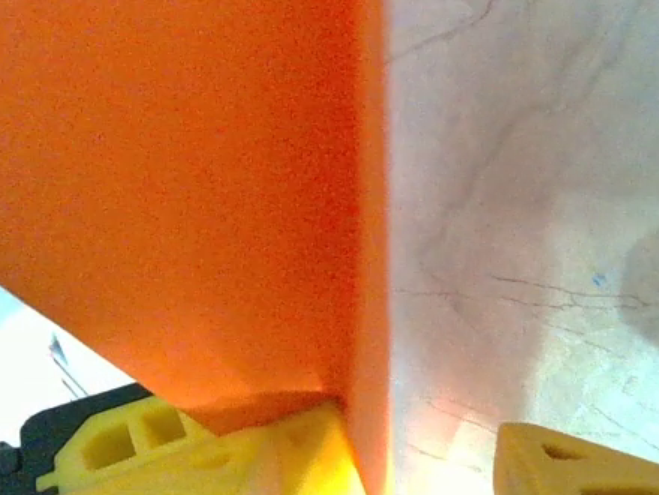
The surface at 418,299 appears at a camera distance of 0.139 metres.
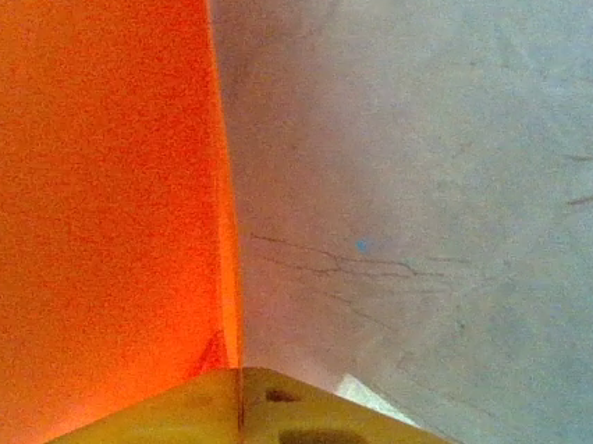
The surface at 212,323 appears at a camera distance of 0.105 metres.
